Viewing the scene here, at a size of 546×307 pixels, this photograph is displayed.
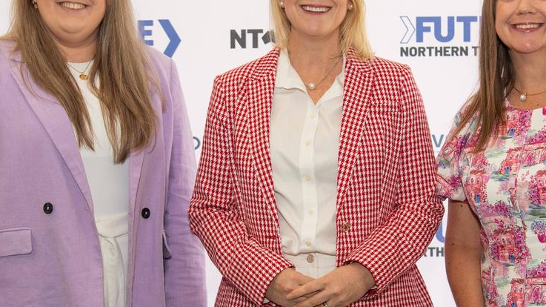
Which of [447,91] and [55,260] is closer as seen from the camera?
[55,260]

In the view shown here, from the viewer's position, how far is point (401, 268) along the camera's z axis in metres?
2.02

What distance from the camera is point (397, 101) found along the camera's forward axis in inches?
83.9

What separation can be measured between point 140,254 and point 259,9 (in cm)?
197

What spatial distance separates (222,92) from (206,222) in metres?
0.38

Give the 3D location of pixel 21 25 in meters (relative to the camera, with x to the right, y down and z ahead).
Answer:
(-0.76, -0.39, 2.28)

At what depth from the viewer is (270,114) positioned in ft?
7.00

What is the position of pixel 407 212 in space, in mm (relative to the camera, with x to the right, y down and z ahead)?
(383, 167, 2097)

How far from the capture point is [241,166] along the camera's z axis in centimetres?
209

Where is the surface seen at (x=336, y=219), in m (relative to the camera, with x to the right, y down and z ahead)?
(0.17, 0.18, 2.02)

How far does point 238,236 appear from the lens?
6.83ft

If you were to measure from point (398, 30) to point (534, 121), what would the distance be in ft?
6.26

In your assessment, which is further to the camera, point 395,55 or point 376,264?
point 395,55

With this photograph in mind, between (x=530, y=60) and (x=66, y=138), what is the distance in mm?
1337

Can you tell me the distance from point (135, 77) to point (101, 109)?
153 mm

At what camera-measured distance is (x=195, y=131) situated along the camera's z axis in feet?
13.2

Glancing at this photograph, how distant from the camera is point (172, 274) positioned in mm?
2432

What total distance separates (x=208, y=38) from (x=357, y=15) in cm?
177

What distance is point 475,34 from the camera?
3.82 meters

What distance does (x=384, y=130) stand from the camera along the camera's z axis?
6.87 ft
